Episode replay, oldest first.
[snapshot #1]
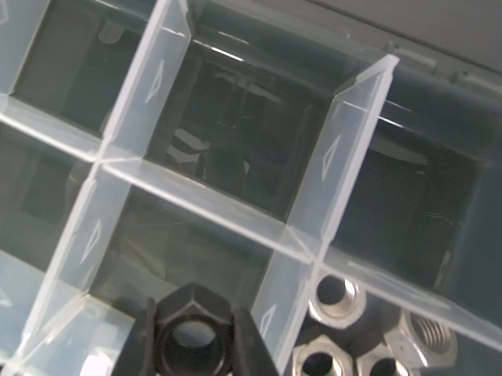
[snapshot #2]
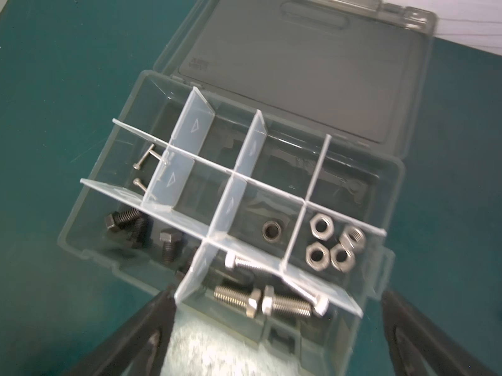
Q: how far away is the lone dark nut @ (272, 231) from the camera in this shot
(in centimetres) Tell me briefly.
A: Roughly 24.2 centimeters.
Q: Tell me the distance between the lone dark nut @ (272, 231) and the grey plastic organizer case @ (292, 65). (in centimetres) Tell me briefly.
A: Best guess: 20.0 centimeters.
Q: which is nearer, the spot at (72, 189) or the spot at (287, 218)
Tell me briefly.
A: Closer: the spot at (287, 218)
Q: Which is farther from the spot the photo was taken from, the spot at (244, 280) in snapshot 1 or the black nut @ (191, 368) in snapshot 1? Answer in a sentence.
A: The spot at (244, 280) in snapshot 1 lies farther out.
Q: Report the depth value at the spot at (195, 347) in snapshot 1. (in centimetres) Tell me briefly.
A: 10.0 centimeters or so.
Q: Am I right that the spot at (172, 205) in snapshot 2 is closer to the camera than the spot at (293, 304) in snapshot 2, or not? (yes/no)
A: no
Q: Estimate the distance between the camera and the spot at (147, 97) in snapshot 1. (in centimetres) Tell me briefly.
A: Roughly 12.4 centimeters.
